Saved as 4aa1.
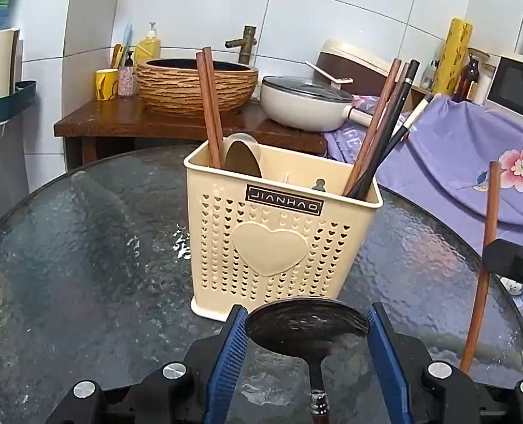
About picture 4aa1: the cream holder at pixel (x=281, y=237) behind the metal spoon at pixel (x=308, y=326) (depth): 12.1 cm
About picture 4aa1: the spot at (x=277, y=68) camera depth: 118.5 cm
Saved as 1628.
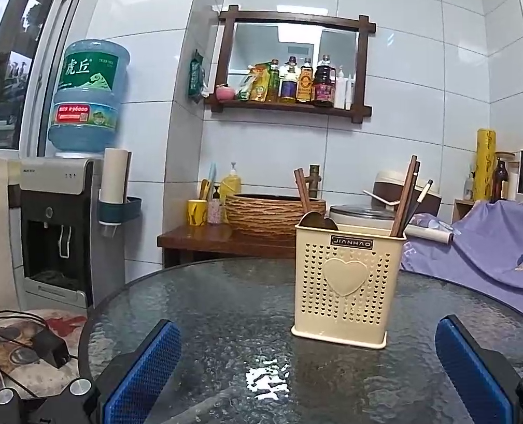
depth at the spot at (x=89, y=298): 91.5 cm
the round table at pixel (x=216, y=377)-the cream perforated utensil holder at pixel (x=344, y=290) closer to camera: The round table
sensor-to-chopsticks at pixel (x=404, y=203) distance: 42.0 cm
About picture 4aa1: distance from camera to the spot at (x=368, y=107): 91.1 cm
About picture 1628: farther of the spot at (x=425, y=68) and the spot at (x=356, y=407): The spot at (x=425, y=68)
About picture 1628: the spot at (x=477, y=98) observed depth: 134.5 cm
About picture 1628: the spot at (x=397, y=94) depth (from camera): 139.8 cm
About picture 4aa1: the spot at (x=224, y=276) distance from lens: 26.7 cm
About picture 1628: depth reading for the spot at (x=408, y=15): 134.2 cm
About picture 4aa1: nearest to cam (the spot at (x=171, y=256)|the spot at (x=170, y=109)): The spot at (x=171, y=256)
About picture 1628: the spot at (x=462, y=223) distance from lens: 115.0 cm
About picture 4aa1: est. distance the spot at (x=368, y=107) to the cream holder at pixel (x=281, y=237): 82.5 cm
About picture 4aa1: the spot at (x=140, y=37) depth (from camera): 105.0 cm
